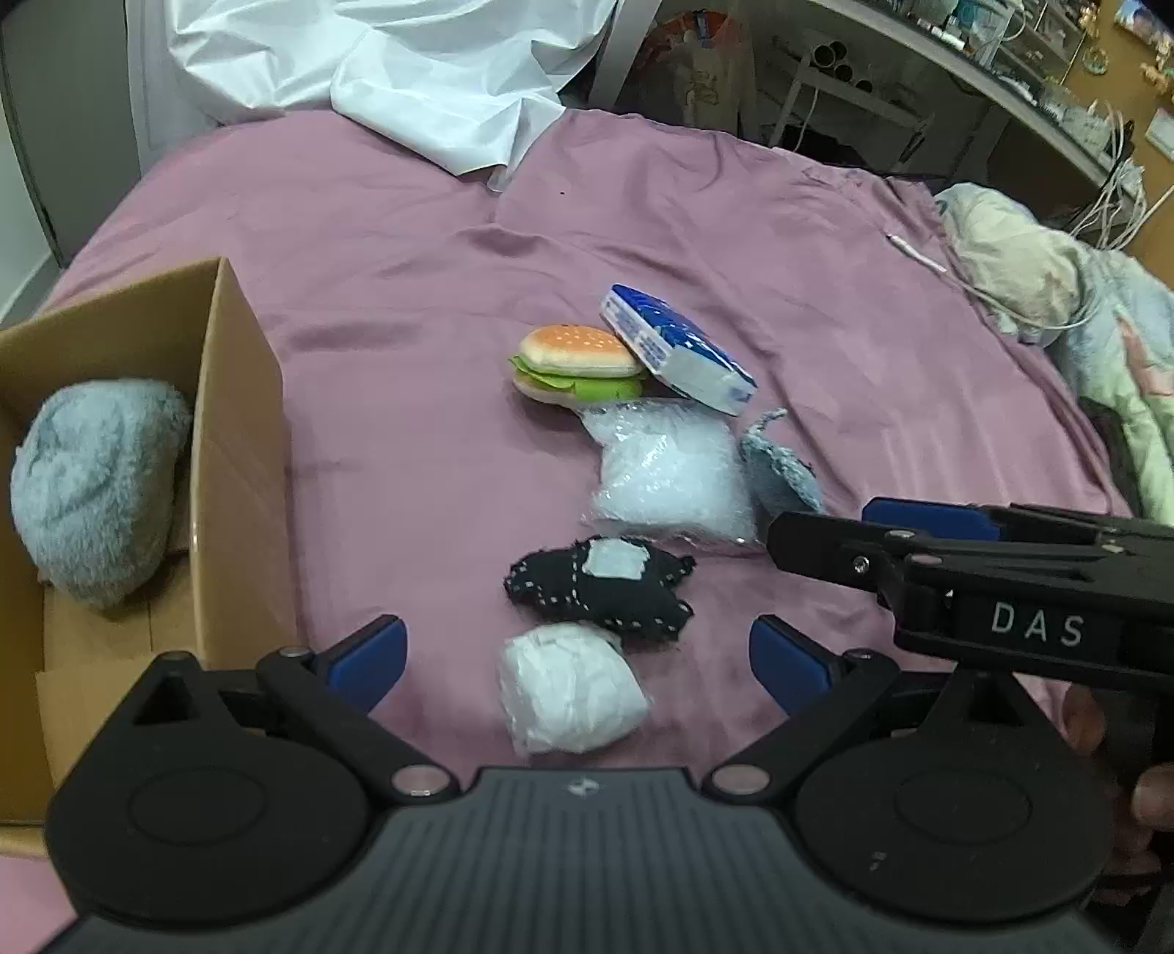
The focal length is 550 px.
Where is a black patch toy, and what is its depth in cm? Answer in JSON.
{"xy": [602, 591], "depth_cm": 18.1}
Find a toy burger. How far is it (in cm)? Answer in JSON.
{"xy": [577, 362], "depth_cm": 22.2}
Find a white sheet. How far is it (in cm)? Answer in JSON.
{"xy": [396, 74], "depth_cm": 43.5}
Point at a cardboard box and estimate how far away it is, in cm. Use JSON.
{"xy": [243, 456], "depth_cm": 15.5}
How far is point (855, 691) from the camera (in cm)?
7.8
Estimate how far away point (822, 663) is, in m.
0.098
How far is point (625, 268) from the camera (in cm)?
31.8
